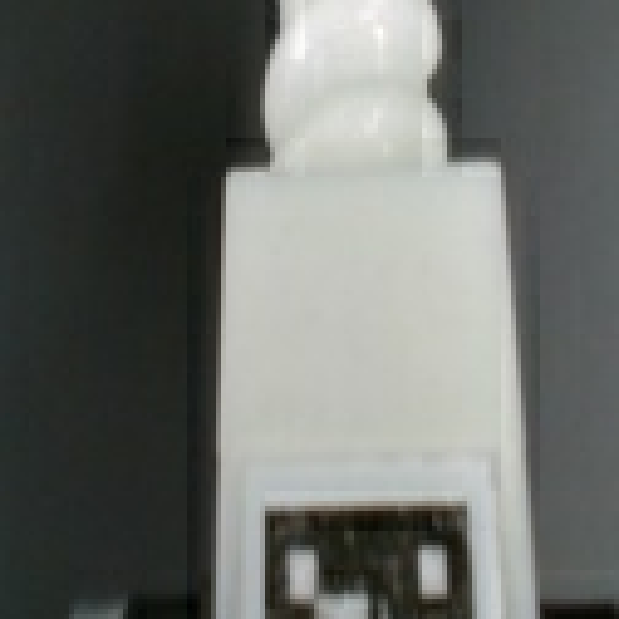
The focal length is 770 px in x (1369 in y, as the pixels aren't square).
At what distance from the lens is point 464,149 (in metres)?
0.160

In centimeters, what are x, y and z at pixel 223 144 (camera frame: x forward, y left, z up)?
(15.6, 1.7, 1.9)

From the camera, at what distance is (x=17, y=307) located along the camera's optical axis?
0.156 meters

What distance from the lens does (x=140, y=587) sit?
0.528 feet

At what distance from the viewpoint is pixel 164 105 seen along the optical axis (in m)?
0.155

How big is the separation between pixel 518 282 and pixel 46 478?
0.326 ft

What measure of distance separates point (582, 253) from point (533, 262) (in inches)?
0.40

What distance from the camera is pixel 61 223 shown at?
0.508ft

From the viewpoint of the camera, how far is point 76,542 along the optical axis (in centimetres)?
15.9

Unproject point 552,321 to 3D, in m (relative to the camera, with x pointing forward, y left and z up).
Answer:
(0.162, -0.051, -0.001)

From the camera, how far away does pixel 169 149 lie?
0.510 feet

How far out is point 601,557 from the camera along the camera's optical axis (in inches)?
6.56

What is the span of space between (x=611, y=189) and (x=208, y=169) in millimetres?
84

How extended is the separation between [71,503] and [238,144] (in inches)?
2.09

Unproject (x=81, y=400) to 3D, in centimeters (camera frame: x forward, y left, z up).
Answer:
(15.8, 4.6, -1.0)

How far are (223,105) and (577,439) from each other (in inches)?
3.29

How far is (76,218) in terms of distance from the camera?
15.5 centimetres
